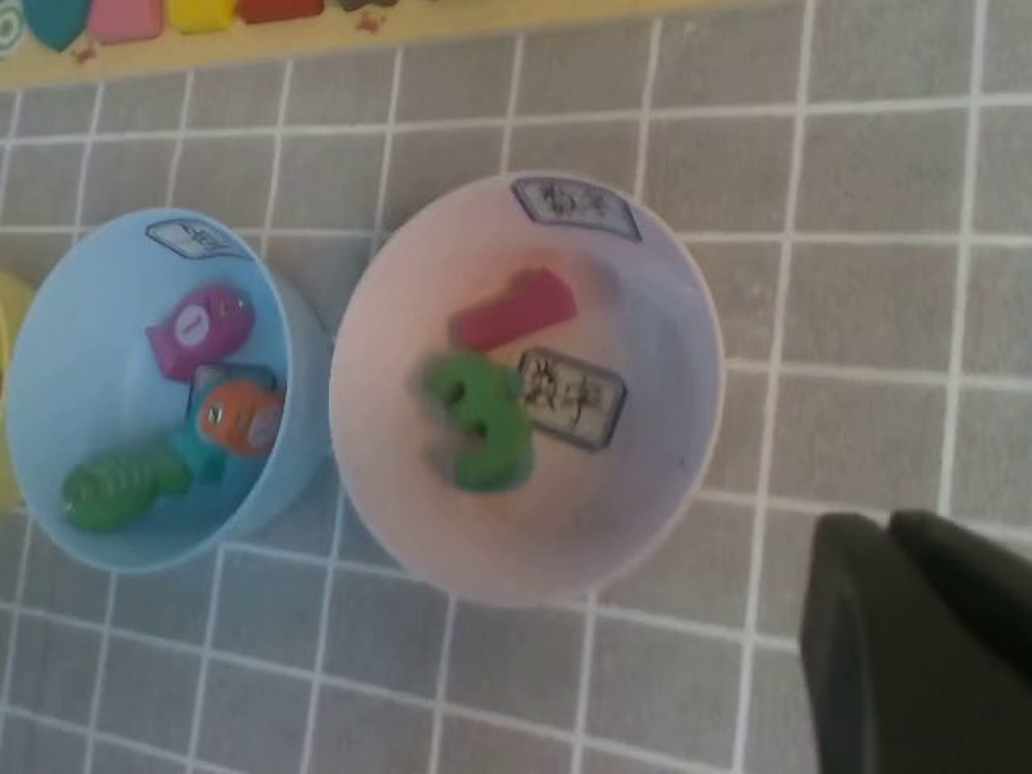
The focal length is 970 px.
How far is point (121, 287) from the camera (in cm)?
36.7
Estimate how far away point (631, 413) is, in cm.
30.9
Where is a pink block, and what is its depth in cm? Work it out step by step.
Pixel: (542, 302)
Edge pixels: (456, 332), (570, 287)
Span in pixels = sqrt((570 - 456)^2 + (332 - 287)^2) = 123 px
Real span: about 4.1 cm
Depth = focal length * real span / span in pixels = 970 * 4.1 / 123 = 32.3 cm
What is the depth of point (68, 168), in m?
0.427
